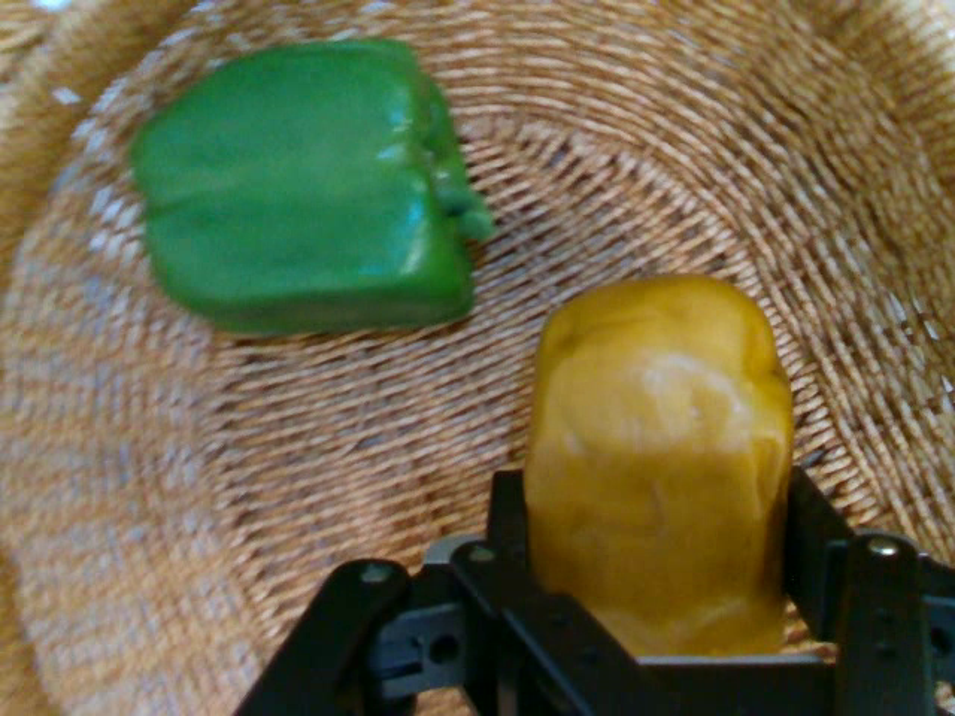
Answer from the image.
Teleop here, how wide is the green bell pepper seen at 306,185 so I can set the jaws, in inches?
Probably around 3.1 in.
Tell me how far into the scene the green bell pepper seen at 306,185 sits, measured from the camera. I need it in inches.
Estimated at 8.0 in.
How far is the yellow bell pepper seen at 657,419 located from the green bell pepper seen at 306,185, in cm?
Just about 9.8 cm.
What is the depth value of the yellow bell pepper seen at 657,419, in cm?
It's roughly 15.4 cm from the lens.
